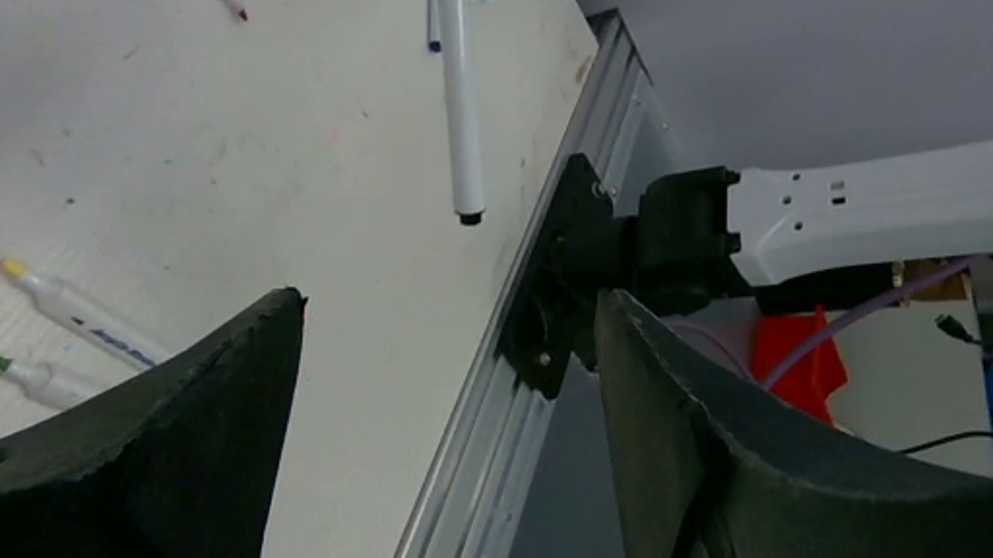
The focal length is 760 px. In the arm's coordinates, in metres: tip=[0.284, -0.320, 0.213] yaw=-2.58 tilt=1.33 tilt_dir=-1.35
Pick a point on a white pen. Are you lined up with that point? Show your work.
White pen: pixel (458, 97)
Going straight down, the gripper lands at: (5, 347)
Error right in the picture ≈ 0.026 m
Error up in the picture ≈ 0.057 m
Picture right, in the arm's axes = (cos(yaw), sin(yaw)) = (cos(-2.58), sin(-2.58)) = (-0.846, -0.533)
Picture up, in the arm's axes = (-sin(yaw), cos(yaw)) = (0.533, -0.846)
Move = error right * picture right + error up * picture up = 0.026 * (-0.846, -0.533) + 0.057 * (0.533, -0.846) = (0.008, -0.062) m
Target = tip + move = (0.284, -0.320) + (0.008, -0.062) = (0.292, -0.382) m
Distance to move = sqrt(0.008^2 + (-0.062)^2) = 0.063 m
Lined up (within 0.02 m)? 0.063 >= 0.02, so no
